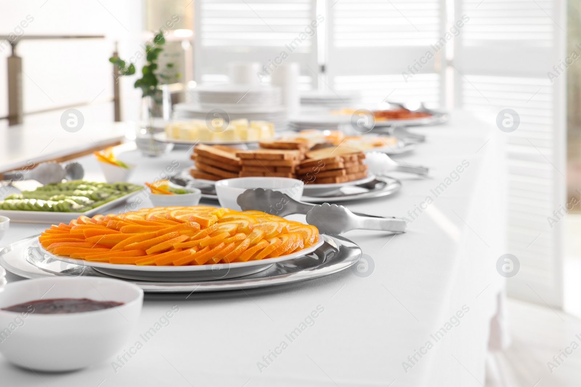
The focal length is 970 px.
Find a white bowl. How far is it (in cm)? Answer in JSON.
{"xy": [246, 183], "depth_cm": 114.9}
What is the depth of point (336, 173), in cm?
128.7
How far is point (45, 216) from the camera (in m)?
1.105
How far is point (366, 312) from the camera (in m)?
0.848
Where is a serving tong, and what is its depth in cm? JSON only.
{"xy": [316, 212], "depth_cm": 103.1}
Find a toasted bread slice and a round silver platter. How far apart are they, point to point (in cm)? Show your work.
Toasted bread slice: pixel (271, 154), depth: about 129.7 cm
Round silver platter: pixel (326, 198), depth: about 124.3 cm
Offset across the image: about 9.3 cm
Depth offset = 129.7 - 124.3 = 5.4 cm
Distance = sqrt(offset across the image^2 + depth offset^2) = sqrt(9.3^2 + 5.4^2) = 10.8 cm
